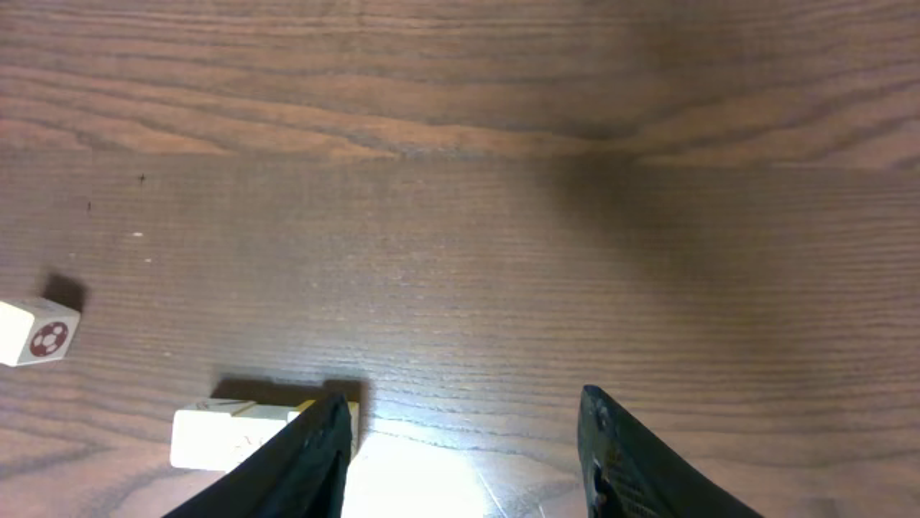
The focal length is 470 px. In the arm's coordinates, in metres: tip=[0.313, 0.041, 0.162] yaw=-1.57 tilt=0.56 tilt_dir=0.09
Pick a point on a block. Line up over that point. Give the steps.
Block: pixel (39, 323)
Spot straight below the gripper: (473, 357)
Offset right in the image ≈ -0.241 m
Offset up in the image ≈ 0.017 m
Image right, in the arm's axes = (cos(yaw), sin(yaw)) = (cos(-1.57), sin(-1.57)) = (0.001, -1.000)
Image up, in the arm's axes = (-sin(yaw), cos(yaw)) = (1.000, 0.001)
Move = offset right × image right + offset up × image up = -0.241 × (0.001, -1.000) + 0.017 × (1.000, 0.001) = (0.017, 0.241) m
New position = tip + move = (0.313, 0.041) + (0.017, 0.241) = (0.330, 0.282) m
Distance to move = √(0.017² + 0.241²) = 0.242 m
Lined up to begin with (within 0.02 m)? 0.242 ≥ 0.02, so no
